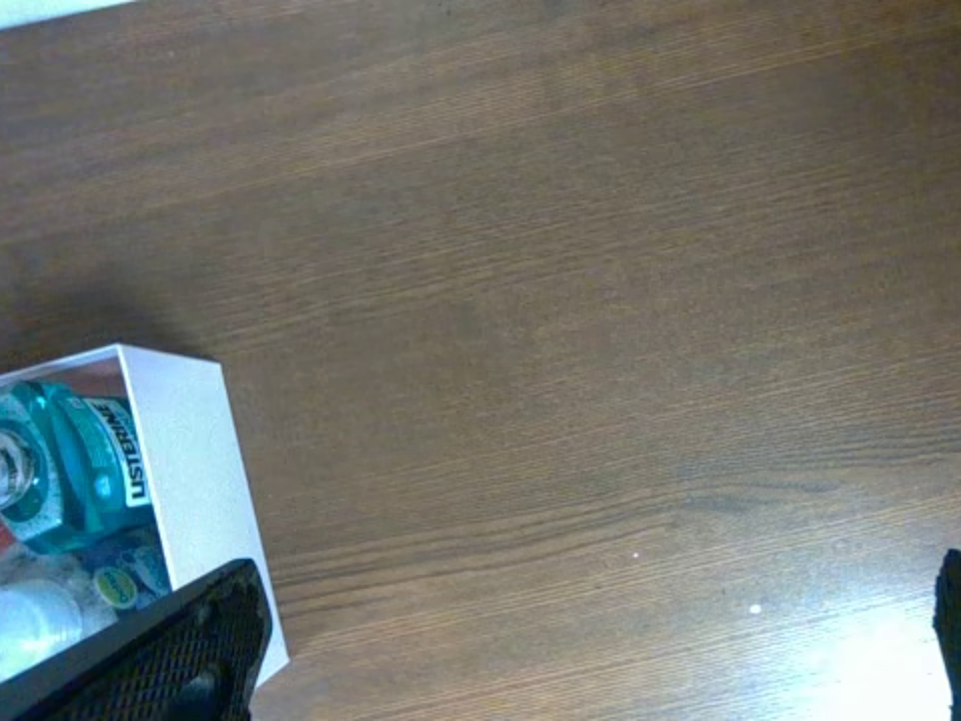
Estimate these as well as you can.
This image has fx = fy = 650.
> Distance the end effector must still advance to come level with the teal mouthwash bottle at (45,463)? Tell me briefly.
16.0 centimetres.
> L/R offset to the teal mouthwash bottle at (45,463) from the tips? Tell me briefly.
Best guess: 23.1 centimetres left.
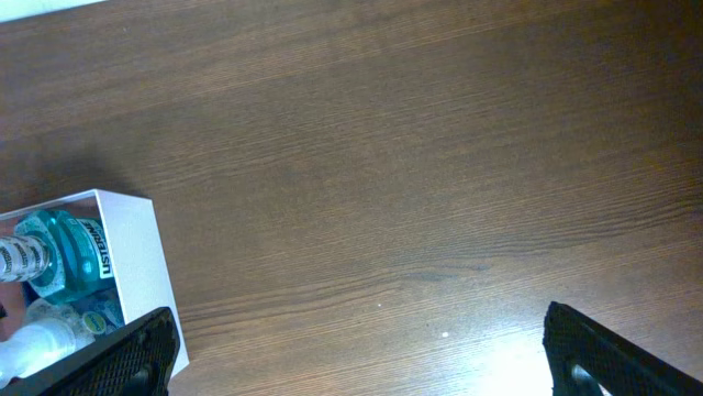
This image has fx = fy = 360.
> Distance the end effector must still advance to come level with the teal mouthwash bottle at (55,256)? Tell me briefly.
15.9 centimetres.
> L/R offset to the teal mouthwash bottle at (55,256) from the tips? Tell me briefly.
Best guess: 23.1 centimetres left.
